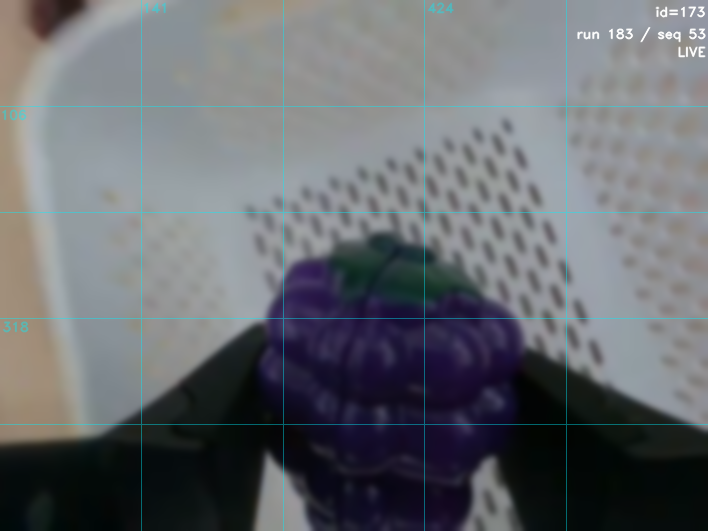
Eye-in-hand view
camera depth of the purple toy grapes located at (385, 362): 7.3 cm
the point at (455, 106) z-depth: 17.1 cm
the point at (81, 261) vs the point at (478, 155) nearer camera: The point at (81, 261)
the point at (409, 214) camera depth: 17.1 cm
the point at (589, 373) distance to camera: 15.8 cm
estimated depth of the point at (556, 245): 16.5 cm
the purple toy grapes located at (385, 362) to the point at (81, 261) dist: 7.5 cm
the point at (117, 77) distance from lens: 10.8 cm
